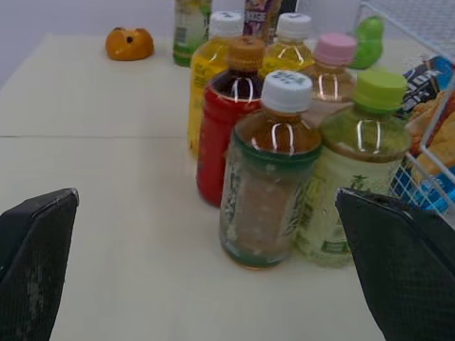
Query: Which is less likely to get stuck when fed through a small hole, the orange toy or the white cap seen at (286, 90)? Return JSON.
Result: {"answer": "the white cap"}
Query: Which side of the frame, left or right, holds the orange toy? Return JSON.
Result: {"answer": "left"}
Query: When the orange toy is pulled away from the white cap seen at (286, 90), which side of the orange toy goes first, left or right? Return JSON.
Result: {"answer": "left"}
Query: A list of the two items meant to run from right to left was accidentally written left to right. Which item heads that mistaken list, the white cap seen at (286, 90) or the small yellow bottle seen at (208, 63)? Return JSON.
Result: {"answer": "the small yellow bottle"}
Query: If someone denied that the orange toy is farther from the camera than the pink cap seen at (336, 49), would they be wrong or right? Return JSON.
Result: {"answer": "wrong"}
Query: Put a dot at the midpoint of the small yellow bottle seen at (208, 63) and the pink cap seen at (336, 49): is the small yellow bottle seen at (208, 63) to the dot's left or right? Return JSON.
Result: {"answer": "left"}
